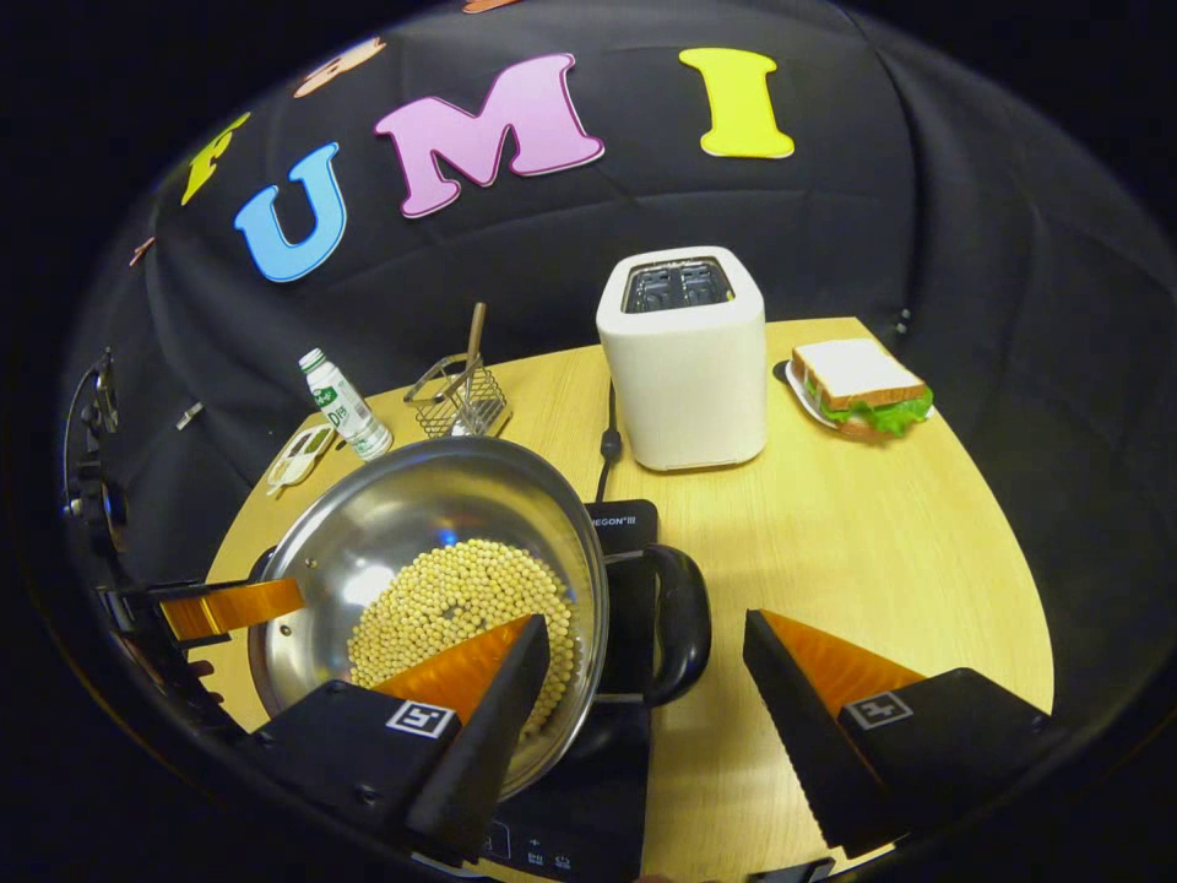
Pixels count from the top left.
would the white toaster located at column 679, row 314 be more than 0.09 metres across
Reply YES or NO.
YES
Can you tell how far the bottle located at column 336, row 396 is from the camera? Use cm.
42.0 centimetres
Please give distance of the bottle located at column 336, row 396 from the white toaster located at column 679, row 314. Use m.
0.479 metres
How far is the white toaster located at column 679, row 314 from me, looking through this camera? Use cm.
25.6 centimetres
